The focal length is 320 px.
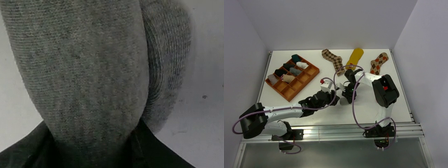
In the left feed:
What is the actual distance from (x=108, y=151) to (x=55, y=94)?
28 mm

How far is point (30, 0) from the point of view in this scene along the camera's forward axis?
0.095 metres

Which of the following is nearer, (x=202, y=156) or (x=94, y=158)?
(x=94, y=158)

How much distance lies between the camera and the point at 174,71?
0.404ft

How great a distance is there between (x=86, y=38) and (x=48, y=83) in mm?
20

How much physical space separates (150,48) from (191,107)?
4.0 centimetres

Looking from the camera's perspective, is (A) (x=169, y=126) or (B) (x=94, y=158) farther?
(A) (x=169, y=126)

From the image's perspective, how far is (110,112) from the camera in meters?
0.109

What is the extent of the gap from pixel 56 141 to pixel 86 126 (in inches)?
0.45

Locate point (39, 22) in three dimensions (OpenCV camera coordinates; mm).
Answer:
(-22, -18, 97)

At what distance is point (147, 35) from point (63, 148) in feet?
0.157

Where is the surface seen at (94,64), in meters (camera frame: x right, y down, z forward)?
(-0.006, -0.006, 0.101)

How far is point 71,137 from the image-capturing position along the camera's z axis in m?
0.111

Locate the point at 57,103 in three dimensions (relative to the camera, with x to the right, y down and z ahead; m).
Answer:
(-0.018, 0.006, 0.106)

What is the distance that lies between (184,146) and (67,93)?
0.234ft

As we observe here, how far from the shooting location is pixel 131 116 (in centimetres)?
11.3

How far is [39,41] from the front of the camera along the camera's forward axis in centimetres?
9.9

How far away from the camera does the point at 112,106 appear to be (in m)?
0.108

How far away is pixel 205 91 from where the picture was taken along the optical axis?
13.3 cm

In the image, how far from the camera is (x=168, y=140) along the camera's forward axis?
0.152 metres
